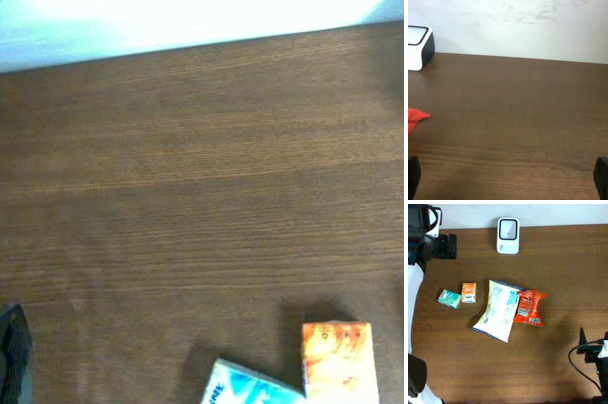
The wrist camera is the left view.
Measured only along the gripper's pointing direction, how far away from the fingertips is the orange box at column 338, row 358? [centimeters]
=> 14.3 centimeters ahead.
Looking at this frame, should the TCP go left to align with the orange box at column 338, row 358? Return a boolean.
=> false
